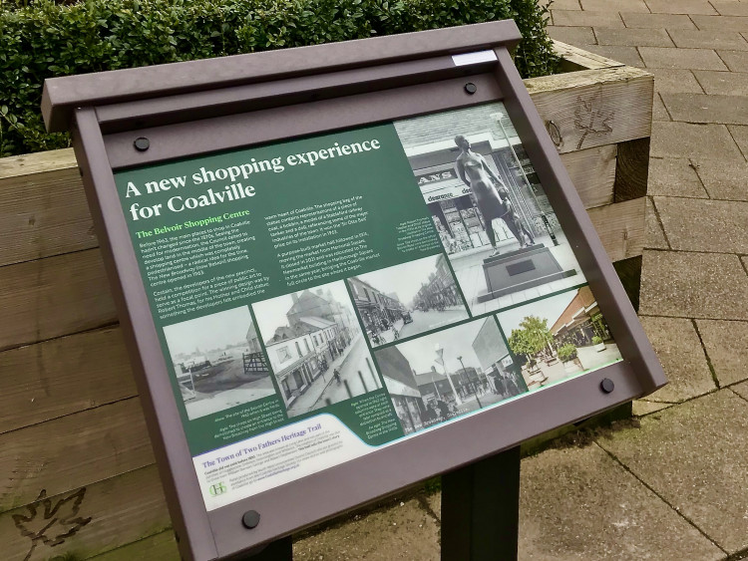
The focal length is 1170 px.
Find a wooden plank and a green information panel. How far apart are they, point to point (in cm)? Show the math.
Wooden plank: at (594, 106), depth ≈ 334.6 cm
Green information panel: at (354, 290), depth ≈ 216.1 cm
Difference across the image ≈ 84.3 cm
Depth difference = 334.6 - 216.1 = 118.5 cm
Total distance = √(difference across the image² + depth difference²) = √(84.3² + 118.5²) = 145.4 cm
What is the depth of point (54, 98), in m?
2.029
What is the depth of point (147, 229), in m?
2.071
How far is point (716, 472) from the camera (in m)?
3.596
